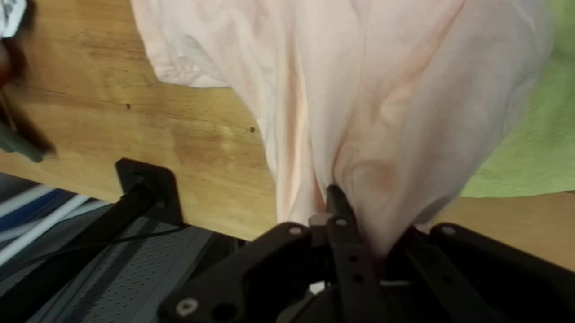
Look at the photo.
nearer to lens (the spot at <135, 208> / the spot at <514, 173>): The spot at <514, 173>
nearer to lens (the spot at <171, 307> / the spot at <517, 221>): The spot at <171, 307>
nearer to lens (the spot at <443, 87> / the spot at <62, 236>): The spot at <443, 87>
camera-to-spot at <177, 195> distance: 391 millimeters
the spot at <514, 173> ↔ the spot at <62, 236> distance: 1242 millimeters
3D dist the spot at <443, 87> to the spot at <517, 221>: 195 millimeters
